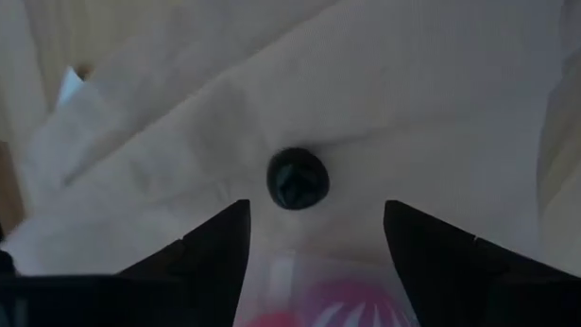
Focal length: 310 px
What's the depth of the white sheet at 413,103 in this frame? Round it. 0.11 m
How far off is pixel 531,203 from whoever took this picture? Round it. 0.13 m
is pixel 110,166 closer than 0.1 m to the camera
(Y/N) N
